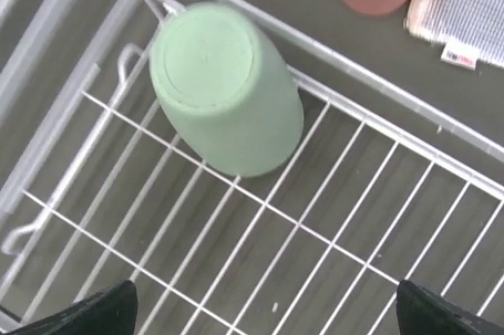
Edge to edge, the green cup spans 6 cm.
